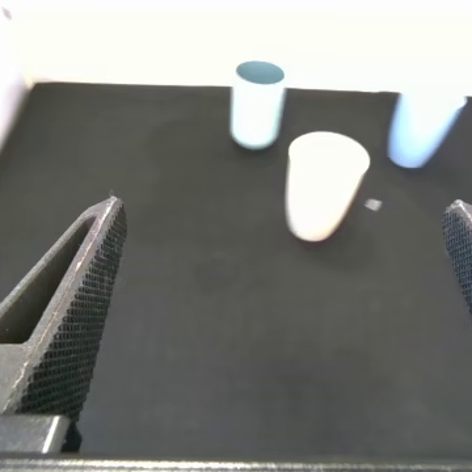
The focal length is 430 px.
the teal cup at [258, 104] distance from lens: 54 cm
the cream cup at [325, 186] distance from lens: 41 cm
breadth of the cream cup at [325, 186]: 7 cm
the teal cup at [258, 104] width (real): 7 cm
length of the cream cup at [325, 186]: 12 cm
